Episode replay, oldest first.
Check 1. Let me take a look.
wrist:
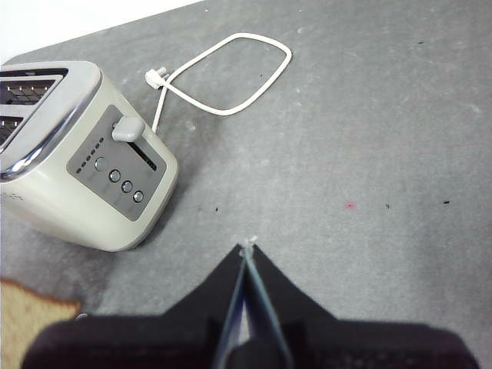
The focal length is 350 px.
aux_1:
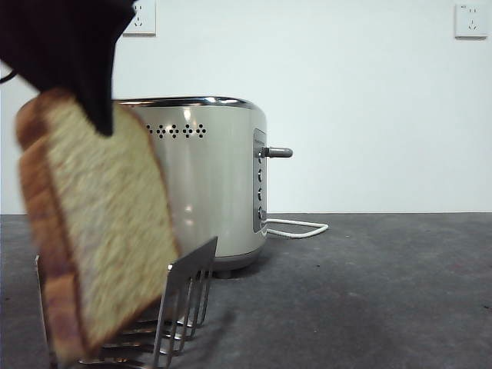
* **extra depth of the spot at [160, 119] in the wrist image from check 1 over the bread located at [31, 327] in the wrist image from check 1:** 17.4 cm
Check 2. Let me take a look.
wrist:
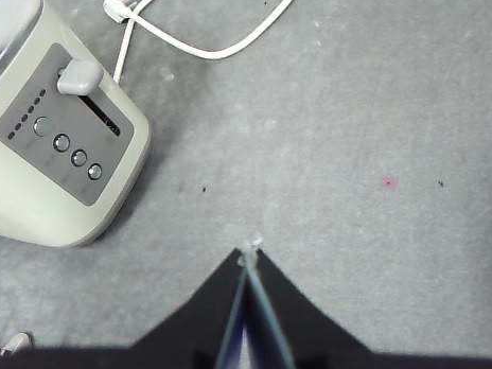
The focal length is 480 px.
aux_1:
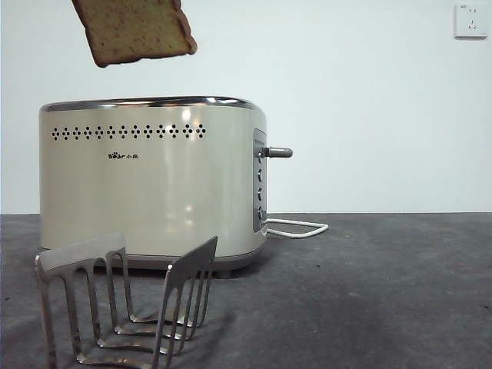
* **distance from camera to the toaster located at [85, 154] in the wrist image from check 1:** 33.0 cm
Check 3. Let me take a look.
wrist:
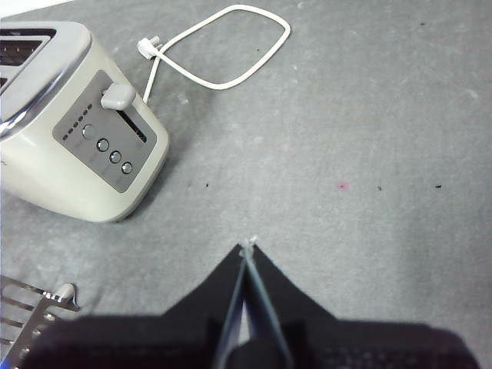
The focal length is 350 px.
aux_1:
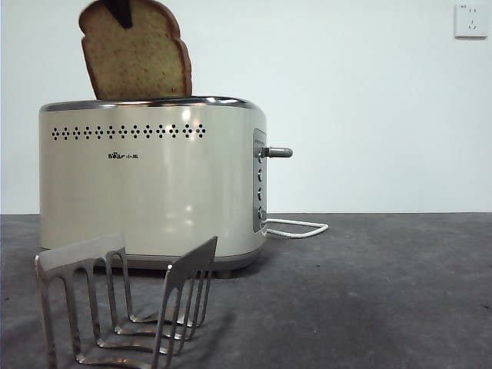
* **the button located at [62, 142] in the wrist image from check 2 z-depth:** 36.0 cm
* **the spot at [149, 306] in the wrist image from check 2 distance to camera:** 38.7 cm
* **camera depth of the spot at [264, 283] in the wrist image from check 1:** 9.7 cm
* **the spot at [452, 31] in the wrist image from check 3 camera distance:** 43.1 cm
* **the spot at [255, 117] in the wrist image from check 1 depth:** 49.4 cm
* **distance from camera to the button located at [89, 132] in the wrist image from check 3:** 33.3 cm
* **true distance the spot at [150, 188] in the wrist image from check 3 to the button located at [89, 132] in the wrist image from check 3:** 12.5 cm
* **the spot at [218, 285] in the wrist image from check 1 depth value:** 9.4 cm
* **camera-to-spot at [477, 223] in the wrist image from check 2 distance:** 32.7 cm
